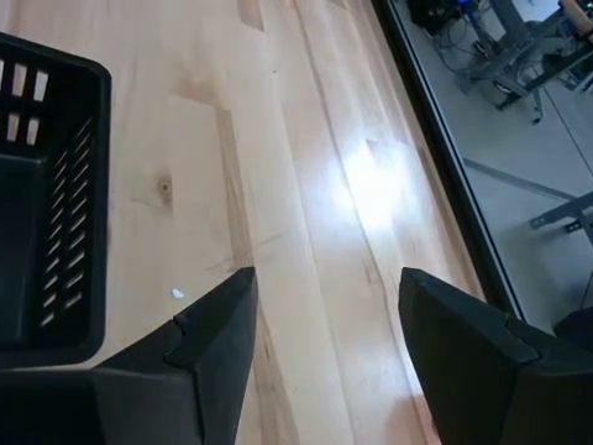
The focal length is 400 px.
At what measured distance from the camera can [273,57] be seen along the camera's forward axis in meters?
0.32

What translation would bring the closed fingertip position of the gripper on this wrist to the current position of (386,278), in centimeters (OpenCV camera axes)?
(5.2, 2.2, 17.5)

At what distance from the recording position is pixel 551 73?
3.08 meters

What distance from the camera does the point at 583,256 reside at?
2846 mm

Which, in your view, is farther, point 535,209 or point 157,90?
point 535,209

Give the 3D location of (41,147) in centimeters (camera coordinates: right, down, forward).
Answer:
(-11.1, -3.2, 17.3)

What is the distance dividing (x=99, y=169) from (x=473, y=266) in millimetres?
325

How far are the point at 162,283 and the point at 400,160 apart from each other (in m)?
0.25

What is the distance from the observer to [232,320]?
7.6 cm

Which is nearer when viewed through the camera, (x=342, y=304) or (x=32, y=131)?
(x=32, y=131)

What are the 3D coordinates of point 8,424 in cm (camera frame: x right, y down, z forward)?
(-2.4, 1.7, 3.4)

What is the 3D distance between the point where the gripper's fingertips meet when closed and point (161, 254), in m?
0.12

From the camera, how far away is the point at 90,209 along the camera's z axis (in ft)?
0.42

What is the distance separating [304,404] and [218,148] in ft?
0.50

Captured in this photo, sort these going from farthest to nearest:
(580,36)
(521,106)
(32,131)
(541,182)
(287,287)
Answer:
(521,106) → (541,182) → (580,36) → (287,287) → (32,131)

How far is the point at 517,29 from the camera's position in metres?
2.82

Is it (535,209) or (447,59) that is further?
(447,59)

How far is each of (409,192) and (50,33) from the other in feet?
0.92

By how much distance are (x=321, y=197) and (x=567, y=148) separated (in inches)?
174.62

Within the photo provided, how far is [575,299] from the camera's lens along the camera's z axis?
2.46 m

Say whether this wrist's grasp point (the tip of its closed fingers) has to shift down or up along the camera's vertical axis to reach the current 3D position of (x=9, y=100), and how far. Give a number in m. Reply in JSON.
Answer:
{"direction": "up", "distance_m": 0.064}

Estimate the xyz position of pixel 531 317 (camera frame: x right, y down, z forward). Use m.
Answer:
(1.223, 0.491, 2.071)

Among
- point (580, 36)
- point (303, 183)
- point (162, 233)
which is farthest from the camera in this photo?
point (580, 36)

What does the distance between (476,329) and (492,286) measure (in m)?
0.31

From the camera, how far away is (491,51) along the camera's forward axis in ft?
10.24

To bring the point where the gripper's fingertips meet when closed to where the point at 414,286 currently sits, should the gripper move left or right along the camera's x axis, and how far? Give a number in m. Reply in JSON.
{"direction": "right", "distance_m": 0.017}

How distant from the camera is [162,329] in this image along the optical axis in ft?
0.23
